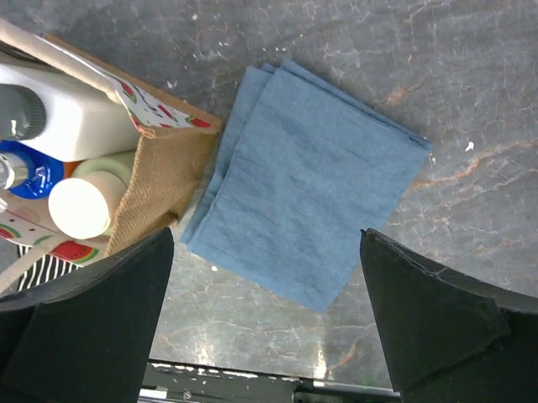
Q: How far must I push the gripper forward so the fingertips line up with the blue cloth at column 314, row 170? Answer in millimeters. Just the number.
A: 169
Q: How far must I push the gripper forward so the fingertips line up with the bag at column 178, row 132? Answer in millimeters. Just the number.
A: 134
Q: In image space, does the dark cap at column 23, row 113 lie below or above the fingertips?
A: above
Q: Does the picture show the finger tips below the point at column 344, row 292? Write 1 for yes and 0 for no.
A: 0
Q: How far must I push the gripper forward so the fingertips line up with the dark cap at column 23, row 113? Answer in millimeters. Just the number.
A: 90
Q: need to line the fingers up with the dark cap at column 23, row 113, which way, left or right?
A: left
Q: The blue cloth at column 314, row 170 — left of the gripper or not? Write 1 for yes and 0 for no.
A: 0
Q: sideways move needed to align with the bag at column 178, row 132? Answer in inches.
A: 2.8 left
